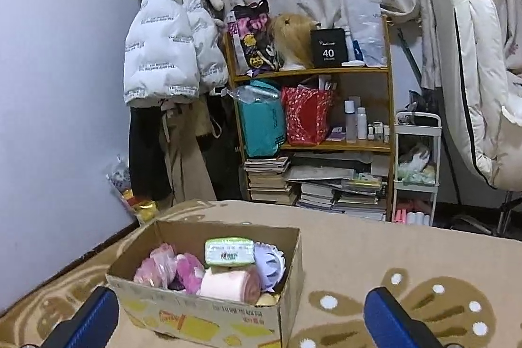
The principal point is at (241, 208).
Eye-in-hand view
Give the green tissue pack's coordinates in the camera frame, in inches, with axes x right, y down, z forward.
-0.5, 2.0, 12.5
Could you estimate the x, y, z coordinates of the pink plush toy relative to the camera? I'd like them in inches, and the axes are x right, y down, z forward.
-4.7, 3.8, 16.3
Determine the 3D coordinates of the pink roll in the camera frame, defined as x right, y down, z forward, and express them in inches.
-0.6, 3.5, 12.3
